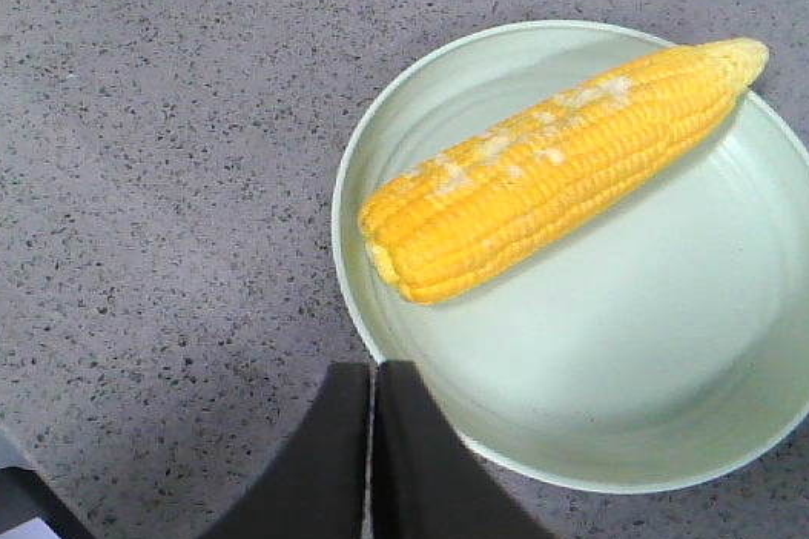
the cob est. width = 2 in
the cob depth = 11 in
